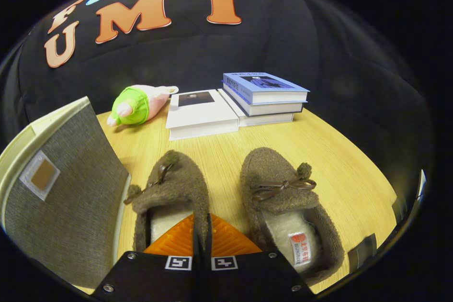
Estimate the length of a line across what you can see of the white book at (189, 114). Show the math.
True size ≈ 16.2 cm
Edges: (167, 118), (231, 109)
Size in the image = √((231 − 167)² + (118 − 109)²) = 65 px
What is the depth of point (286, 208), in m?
0.111
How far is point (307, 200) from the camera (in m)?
0.109
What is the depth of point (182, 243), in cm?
8.7
